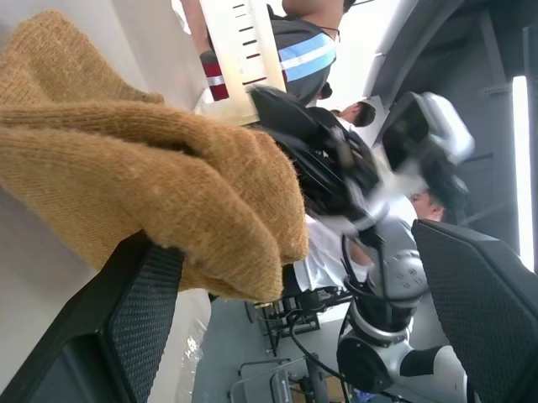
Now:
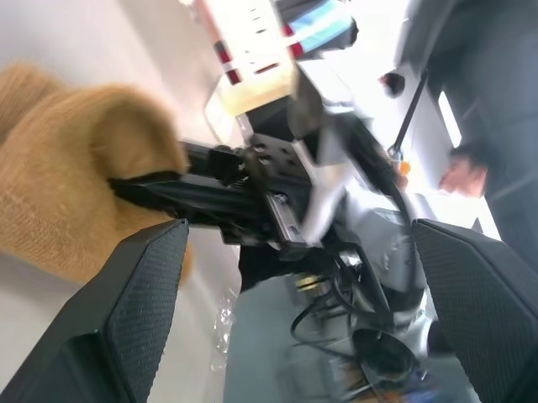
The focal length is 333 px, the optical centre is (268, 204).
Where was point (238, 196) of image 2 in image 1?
moved
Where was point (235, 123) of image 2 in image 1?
hidden
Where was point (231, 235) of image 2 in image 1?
moved
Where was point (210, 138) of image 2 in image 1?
hidden
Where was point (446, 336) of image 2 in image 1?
on the gripper
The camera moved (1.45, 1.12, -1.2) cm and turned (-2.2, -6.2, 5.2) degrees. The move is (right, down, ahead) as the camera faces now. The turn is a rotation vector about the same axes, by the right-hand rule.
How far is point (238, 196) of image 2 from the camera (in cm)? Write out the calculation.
Same point in image 1: it moved, so can't triangulate
Estimated depth ≈ 17.1 cm
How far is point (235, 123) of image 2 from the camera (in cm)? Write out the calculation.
Same point in image 1: hidden, so can't triangulate
Estimated depth ≈ 47.9 cm
